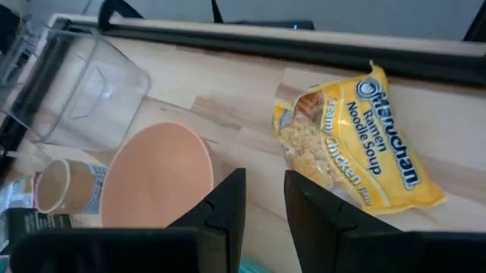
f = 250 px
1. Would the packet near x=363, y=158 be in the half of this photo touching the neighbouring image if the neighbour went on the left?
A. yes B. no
B
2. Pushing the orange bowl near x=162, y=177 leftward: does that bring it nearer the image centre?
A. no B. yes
A
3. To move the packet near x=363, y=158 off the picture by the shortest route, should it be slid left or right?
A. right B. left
A
